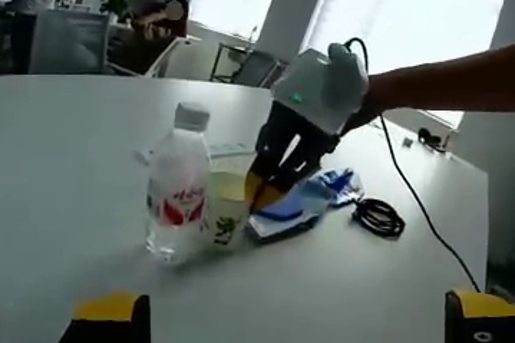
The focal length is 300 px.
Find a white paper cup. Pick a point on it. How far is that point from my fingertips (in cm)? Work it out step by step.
Where the fingertips would meet: at (291, 281), depth ≈ 12.4 cm
White paper cup: at (227, 205), depth ≈ 32.6 cm
Forward = object depth − fingertip depth = 32.6 − 12.4 = 20.2 cm
Right of the fingertips ≈ -7.5 cm
Down from the fingertips ≈ -0.5 cm
Straight-line distance = √(forward² + right² + down²) = √(20.2² + (-7.5)² + (-0.5)²) = 21.6 cm
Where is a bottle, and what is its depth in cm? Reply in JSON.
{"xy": [180, 165], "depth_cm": 25.9}
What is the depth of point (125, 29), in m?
2.444
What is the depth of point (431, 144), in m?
1.731
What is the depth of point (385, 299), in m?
0.372
